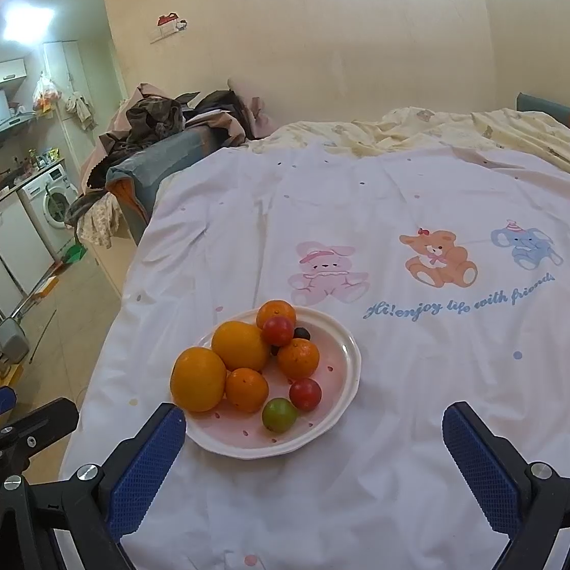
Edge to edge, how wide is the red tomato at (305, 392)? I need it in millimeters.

30 mm

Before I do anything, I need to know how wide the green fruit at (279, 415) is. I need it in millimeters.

31 mm

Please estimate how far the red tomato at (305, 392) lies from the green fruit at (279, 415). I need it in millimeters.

33 mm

